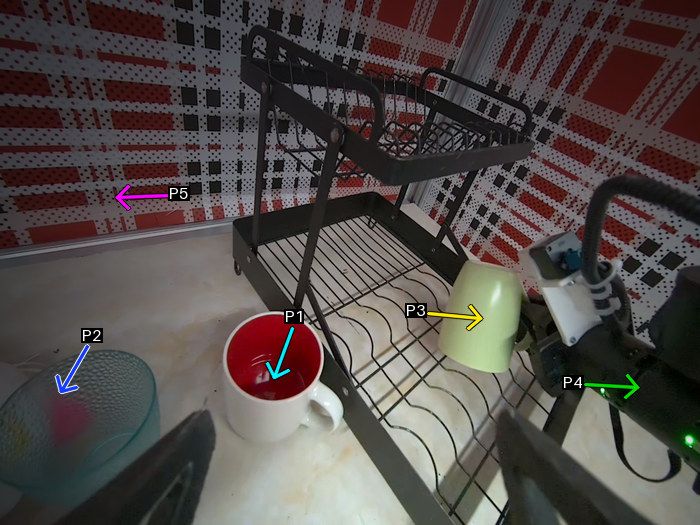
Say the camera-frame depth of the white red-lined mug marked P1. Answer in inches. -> 12.2 in
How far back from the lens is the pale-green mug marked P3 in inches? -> 12.5 in
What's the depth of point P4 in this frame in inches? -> 9.0 in
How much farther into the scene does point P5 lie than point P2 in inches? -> 8.7 in
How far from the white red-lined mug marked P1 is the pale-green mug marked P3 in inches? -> 9.0 in
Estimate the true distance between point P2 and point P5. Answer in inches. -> 12.2 in
